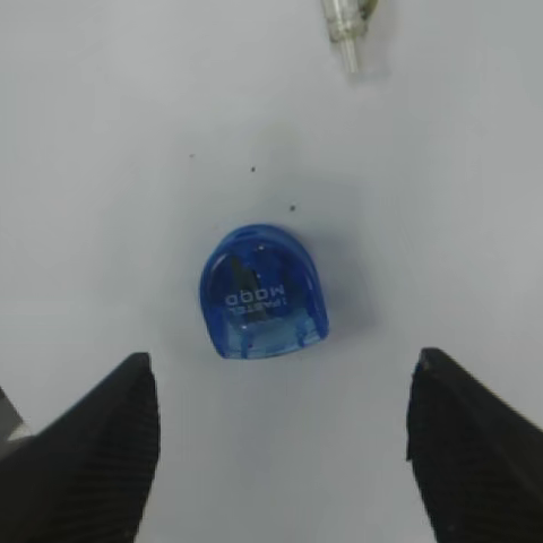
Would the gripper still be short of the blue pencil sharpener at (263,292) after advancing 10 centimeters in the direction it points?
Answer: no
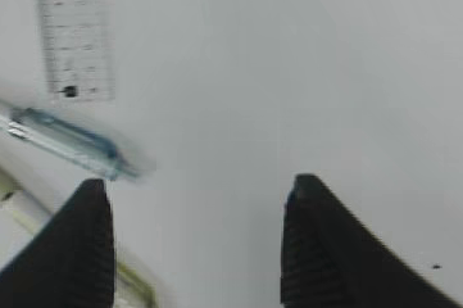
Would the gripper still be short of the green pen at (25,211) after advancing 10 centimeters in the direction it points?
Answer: yes
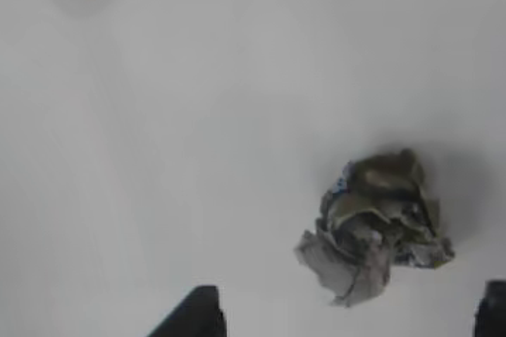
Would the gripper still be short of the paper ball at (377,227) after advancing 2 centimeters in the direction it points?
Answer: yes
